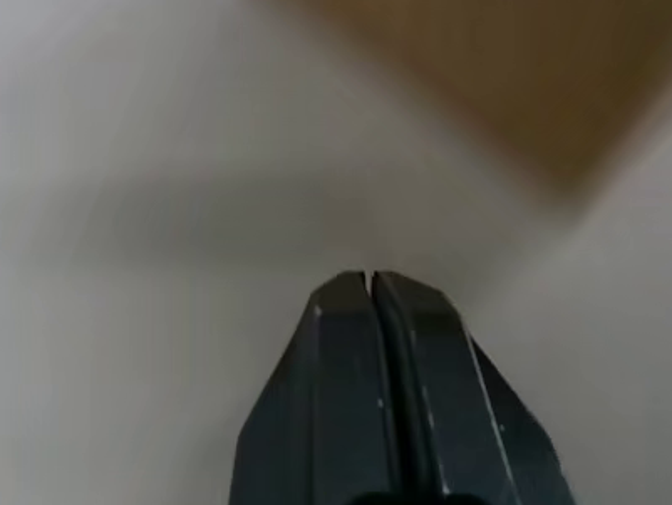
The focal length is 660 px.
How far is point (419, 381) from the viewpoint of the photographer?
66mm

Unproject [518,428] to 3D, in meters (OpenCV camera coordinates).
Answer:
(0.018, 0.017, 0.064)

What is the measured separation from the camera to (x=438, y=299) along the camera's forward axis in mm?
80

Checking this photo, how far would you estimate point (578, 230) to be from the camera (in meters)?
0.121

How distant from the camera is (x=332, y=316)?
7.5 centimetres

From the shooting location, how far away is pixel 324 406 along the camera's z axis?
0.207 ft

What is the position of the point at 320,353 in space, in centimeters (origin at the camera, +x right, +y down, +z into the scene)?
(-0.2, 1.1, 7.0)

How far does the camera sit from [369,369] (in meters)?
0.068

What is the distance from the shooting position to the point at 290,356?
7.4 cm

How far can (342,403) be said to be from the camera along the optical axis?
0.064 metres

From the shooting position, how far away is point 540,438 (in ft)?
0.208
